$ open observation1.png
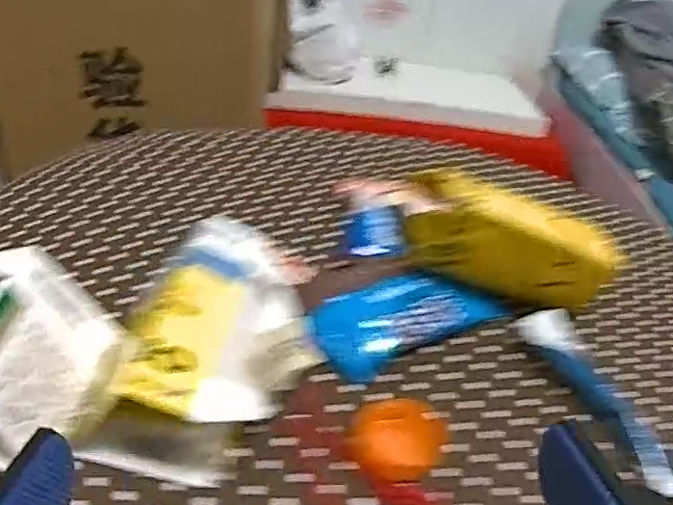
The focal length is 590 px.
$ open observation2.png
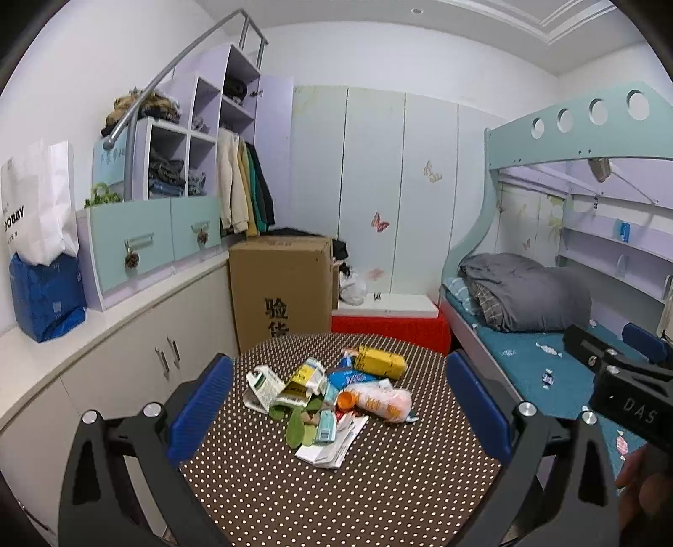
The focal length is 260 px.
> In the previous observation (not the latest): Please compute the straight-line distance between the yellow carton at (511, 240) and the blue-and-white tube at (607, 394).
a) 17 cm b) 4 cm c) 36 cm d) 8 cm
d
